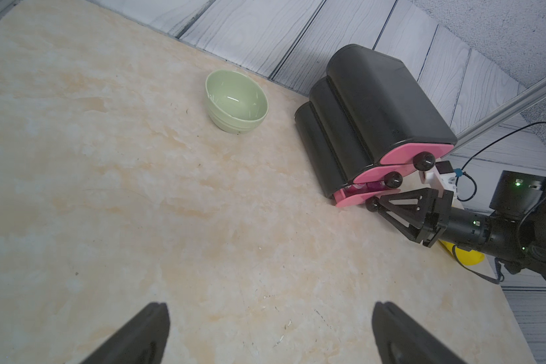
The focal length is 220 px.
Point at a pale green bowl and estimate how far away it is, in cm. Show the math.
Pixel: (238, 101)
Endpoints: (235, 71), (239, 133)
Size in the image = √((239 - 235)² + (133 - 71)²) = 62 px
Real size ≈ 10.8 cm
Depth = focal length · real size / size in the image = 220 · 10.8 / 62 = 38.3 cm
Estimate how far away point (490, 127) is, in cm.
63.5
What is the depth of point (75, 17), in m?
0.38
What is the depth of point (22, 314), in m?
0.20
